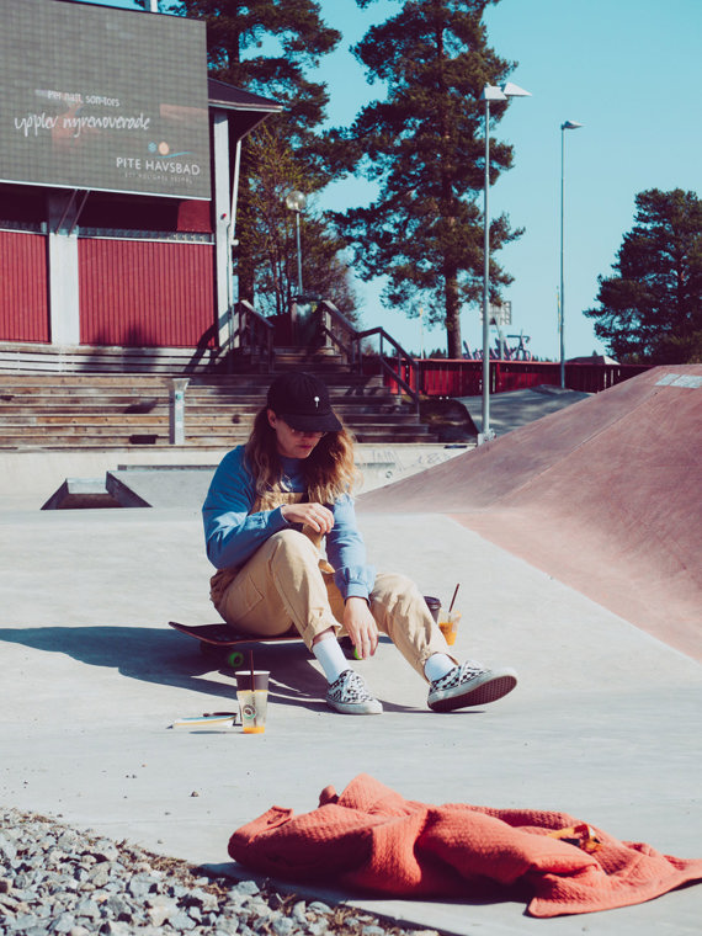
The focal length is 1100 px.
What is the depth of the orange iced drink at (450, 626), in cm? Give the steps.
Edges: (454, 611), (448, 646)
Actual span ≈ 16.7 cm
Span in pixels = √((454 - 448)² + (646 - 611)²) = 36 px
Distance from the camera = focal length · actual span / span in pixels = 1100 · 16.7 / 36 = 510.3 cm
